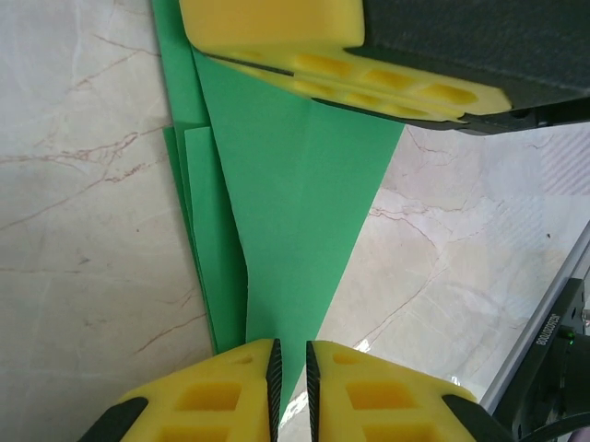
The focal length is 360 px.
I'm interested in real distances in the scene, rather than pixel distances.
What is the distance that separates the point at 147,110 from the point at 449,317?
15.8 centimetres

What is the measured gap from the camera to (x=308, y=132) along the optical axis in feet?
0.324

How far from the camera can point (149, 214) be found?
0.075m

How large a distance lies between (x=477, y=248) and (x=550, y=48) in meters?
0.158

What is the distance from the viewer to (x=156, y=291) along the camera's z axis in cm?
7.6

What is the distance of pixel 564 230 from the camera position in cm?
31.8

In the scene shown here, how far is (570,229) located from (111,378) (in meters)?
0.395

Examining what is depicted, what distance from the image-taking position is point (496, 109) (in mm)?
67

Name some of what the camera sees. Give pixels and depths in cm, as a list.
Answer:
- green paper (295, 212): 9.7 cm

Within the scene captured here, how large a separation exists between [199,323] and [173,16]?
6.6 centimetres

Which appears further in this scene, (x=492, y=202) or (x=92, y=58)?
(x=492, y=202)

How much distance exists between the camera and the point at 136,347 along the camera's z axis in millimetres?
74

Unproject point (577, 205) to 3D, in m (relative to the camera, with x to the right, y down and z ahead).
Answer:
(0.280, -0.016, 0.349)

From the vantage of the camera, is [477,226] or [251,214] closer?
[251,214]

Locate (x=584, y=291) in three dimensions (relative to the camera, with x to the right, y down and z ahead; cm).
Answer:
(27.7, 6.5, 33.7)

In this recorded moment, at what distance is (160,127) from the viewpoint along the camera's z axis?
7.5 centimetres

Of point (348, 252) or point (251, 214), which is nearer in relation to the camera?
point (251, 214)

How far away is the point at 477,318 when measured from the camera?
194mm
